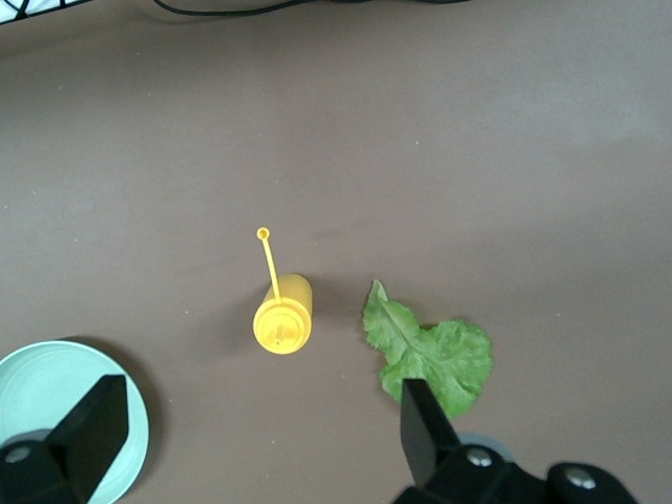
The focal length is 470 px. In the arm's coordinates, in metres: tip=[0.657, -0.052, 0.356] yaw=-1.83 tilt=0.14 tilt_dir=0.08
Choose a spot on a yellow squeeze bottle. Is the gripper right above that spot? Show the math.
Yellow squeeze bottle: pixel (284, 316)
Where the gripper would land: (300, 280)
Gap right in the picture ≈ -0.009 m
Gap up in the picture ≈ -0.015 m
Picture right, in the arm's axes = (cos(yaw), sin(yaw)) = (cos(-1.83), sin(-1.83)) = (-0.256, -0.967)
Picture up, in the arm's axes = (-sin(yaw), cos(yaw)) = (0.967, -0.256)
Move = gap right * picture right + gap up * picture up = -0.009 * (-0.256, -0.967) + (-0.015) * (0.967, -0.256) = (-0.012, 0.013) m
Target = tip + move = (0.657, -0.052) + (-0.012, 0.013) = (0.645, -0.039) m
Length of the move = sqrt((-0.012)^2 + 0.013^2) = 0.018 m
Lined up (within 0.02 m)? 0.018 < 0.02, so yes
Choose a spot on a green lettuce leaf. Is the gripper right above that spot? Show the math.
Green lettuce leaf: pixel (447, 354)
Where the gripper would land: (300, 280)
Gap right in the picture ≈ 0.156 m
Gap up in the picture ≈ -0.086 m
Picture right, in the arm's axes = (cos(yaw), sin(yaw)) = (cos(-1.83), sin(-1.83)) = (-0.256, -0.967)
Picture up, in the arm's axes = (-sin(yaw), cos(yaw)) = (0.967, -0.256)
Move = gap right * picture right + gap up * picture up = 0.156 * (-0.256, -0.967) + (-0.086) * (0.967, -0.256) = (-0.123, -0.129) m
Target = tip + move = (0.657, -0.052) + (-0.123, -0.129) = (0.534, -0.181) m
Length of the move = sqrt((-0.123)^2 + (-0.129)^2) = 0.178 m
Lined up (within 0.02 m)? 0.178 >= 0.02, so no
